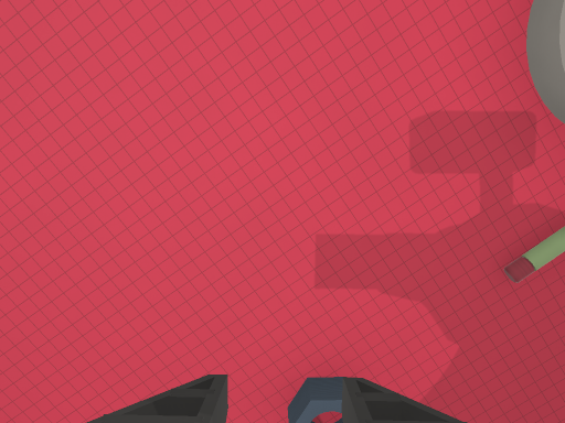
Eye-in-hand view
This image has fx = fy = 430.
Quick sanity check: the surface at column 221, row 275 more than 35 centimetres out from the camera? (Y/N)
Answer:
N
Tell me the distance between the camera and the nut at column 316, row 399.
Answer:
22.4 centimetres
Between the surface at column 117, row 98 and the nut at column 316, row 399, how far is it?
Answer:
18.3 centimetres
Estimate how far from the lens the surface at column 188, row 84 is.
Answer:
20.5 centimetres
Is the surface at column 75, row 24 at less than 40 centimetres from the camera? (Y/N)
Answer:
Y
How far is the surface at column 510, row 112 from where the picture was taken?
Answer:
21.3 centimetres
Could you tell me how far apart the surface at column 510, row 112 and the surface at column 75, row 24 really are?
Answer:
21.4 centimetres
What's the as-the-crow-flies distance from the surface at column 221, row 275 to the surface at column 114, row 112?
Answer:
9.8 centimetres
